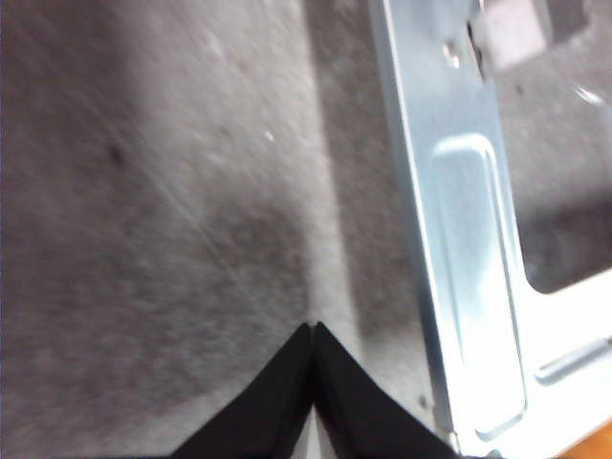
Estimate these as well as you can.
The real-world distance between the surface at 76,157 and the grey table seen at 144,240 is approximately 2.6cm.
Of the surface at 157,94 and the surface at 385,185, the one farther from the camera is the surface at 385,185.
The estimated distance from the surface at 258,169 to the surface at 157,94 is 3.4cm.
Relative to the camera, the surface at 76,157 sits at a depth of 10.9cm.
